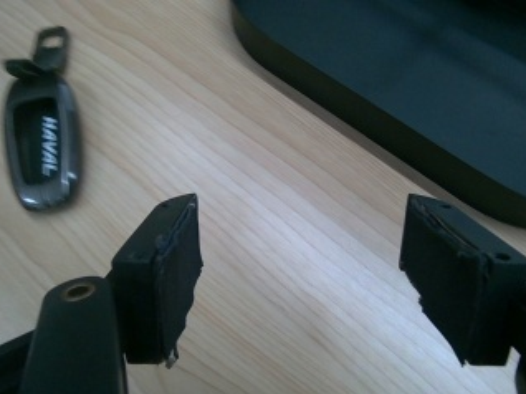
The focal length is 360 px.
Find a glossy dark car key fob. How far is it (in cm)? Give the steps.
Position in the image: (43, 143)
Opposite edges: (4, 123), (77, 115)
Span in pixels = √((77 - 4)² + (123 - 115)²) = 73 px
Physical span ≈ 4.0 cm
Distance = focal length · physical span / span in pixels = 360 · 4.0 / 73 = 19.7 cm
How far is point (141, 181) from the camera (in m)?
0.21
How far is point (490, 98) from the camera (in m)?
0.23
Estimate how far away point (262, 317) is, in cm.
17.8
